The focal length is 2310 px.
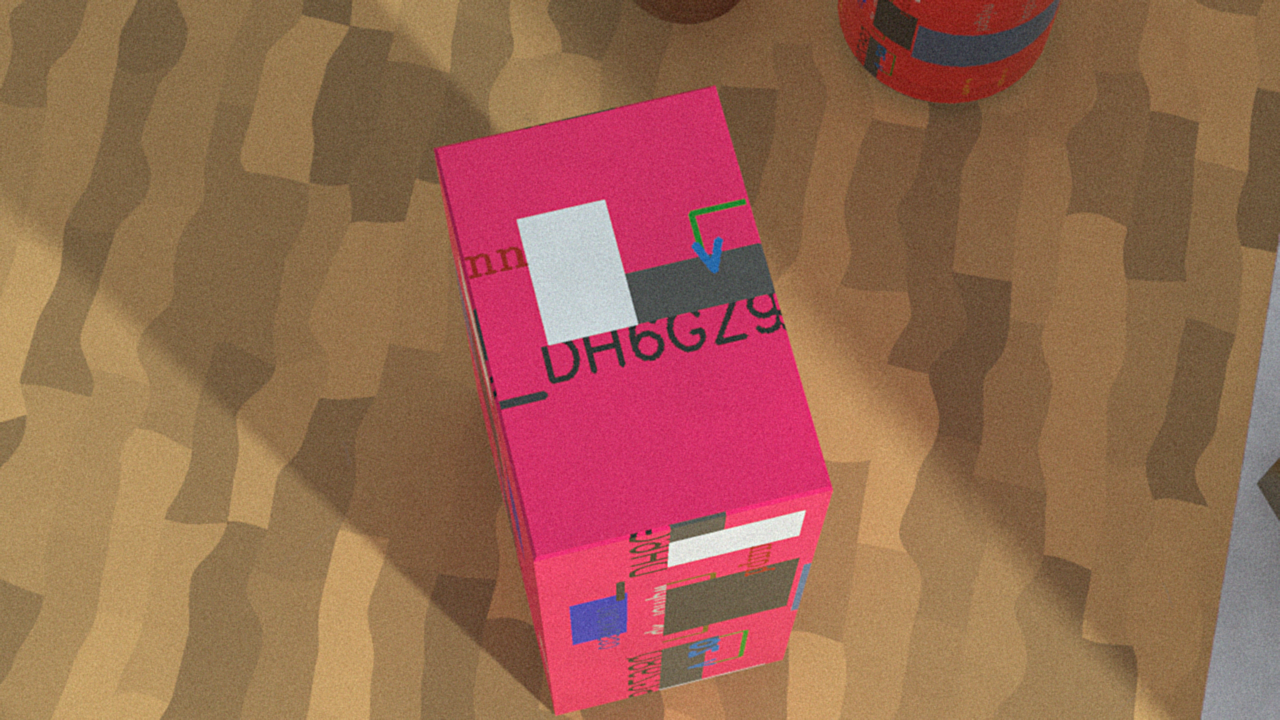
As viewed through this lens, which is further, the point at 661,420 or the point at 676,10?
the point at 676,10

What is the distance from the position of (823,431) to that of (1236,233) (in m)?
0.141

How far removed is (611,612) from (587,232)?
0.094 metres

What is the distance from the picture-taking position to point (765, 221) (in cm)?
69.4

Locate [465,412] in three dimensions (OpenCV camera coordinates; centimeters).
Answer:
(-5.1, 1.5, 67.3)

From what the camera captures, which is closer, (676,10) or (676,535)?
(676,535)

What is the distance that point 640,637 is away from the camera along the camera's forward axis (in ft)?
1.895

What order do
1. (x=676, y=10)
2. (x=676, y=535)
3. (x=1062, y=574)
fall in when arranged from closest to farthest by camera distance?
(x=676, y=535) < (x=1062, y=574) < (x=676, y=10)

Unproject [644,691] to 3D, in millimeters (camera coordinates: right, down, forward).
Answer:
(1, 92, 641)

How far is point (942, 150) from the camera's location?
27.66 inches

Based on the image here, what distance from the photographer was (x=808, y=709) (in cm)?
64.4

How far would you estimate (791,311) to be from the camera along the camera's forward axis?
2.246 feet

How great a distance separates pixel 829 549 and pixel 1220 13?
0.214 m

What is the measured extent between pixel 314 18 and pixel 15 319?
0.130 metres

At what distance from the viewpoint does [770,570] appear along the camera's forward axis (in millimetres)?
546

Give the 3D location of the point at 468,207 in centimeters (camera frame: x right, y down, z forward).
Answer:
(-3.8, -3.4, 51.3)

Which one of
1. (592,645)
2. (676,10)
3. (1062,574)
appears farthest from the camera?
(676,10)

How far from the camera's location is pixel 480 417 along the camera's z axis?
673 millimetres

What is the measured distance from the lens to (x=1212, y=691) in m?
0.644

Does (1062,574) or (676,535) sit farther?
(1062,574)

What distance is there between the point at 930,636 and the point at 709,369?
181 mm

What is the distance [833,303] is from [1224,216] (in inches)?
4.80

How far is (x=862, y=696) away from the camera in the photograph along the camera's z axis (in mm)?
645
